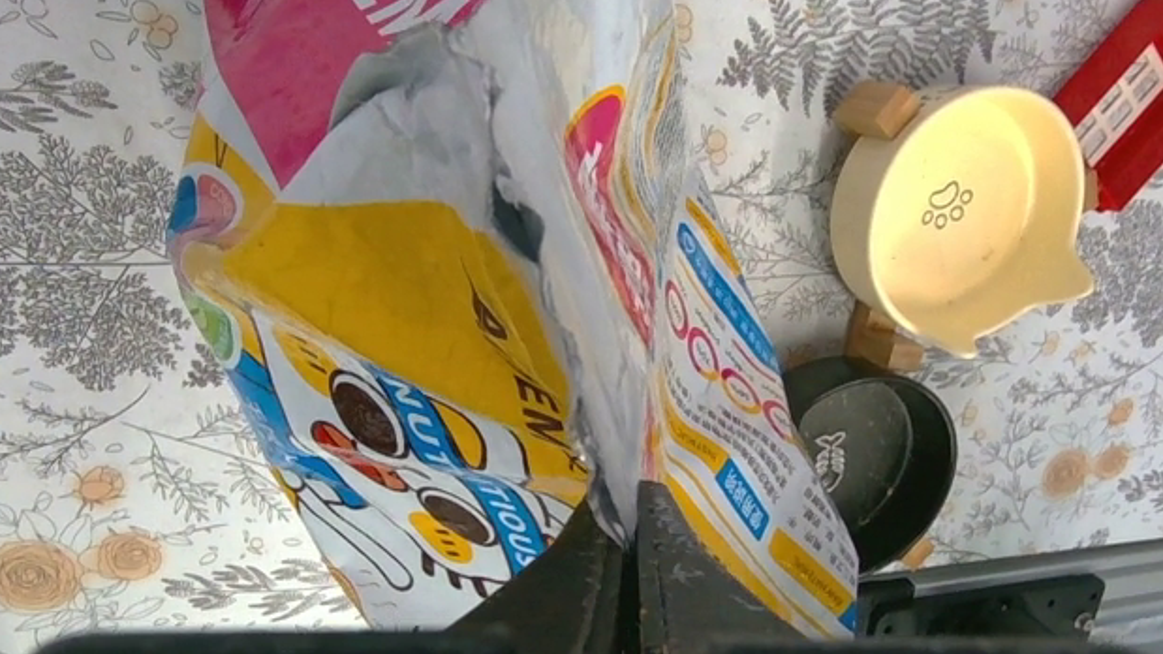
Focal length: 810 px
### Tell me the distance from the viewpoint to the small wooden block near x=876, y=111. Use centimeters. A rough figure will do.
Depth: 38 cm.

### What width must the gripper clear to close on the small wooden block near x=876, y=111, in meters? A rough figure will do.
0.03 m, roughly.

